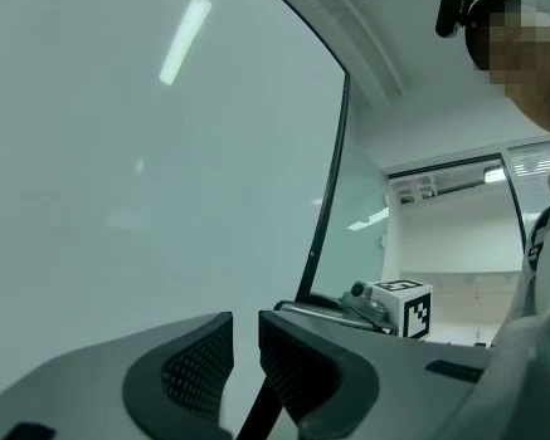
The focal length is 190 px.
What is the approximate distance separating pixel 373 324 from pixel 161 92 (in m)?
0.302

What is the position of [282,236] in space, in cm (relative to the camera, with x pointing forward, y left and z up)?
(19.6, -0.8, -1.7)

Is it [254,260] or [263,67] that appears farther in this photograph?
[263,67]

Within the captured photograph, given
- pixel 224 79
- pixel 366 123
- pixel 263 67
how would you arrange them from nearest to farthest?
1. pixel 224 79
2. pixel 263 67
3. pixel 366 123

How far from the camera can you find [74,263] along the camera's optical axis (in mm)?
75

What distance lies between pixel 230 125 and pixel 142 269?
0.145m

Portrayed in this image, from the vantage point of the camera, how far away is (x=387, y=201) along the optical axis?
133.1 cm

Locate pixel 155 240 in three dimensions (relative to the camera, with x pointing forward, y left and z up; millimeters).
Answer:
(113, 81, -14)

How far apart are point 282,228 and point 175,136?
0.432 feet

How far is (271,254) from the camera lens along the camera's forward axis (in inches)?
7.23

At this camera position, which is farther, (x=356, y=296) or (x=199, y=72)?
(x=356, y=296)

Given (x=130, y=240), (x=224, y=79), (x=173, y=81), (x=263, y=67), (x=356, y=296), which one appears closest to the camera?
(x=130, y=240)

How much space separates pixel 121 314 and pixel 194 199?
0.098 m

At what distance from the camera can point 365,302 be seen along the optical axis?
8.61 inches

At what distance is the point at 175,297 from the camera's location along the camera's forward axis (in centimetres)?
11.8

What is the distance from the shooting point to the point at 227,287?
0.485ft

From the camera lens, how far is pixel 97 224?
8.7 centimetres

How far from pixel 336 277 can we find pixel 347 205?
41.4cm

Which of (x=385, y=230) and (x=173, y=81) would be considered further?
(x=385, y=230)

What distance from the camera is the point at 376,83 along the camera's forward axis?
5.395 feet

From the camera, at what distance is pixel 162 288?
0.113 metres

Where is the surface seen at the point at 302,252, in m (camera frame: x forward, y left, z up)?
(0.216, -0.032, -0.036)

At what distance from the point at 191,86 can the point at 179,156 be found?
72mm
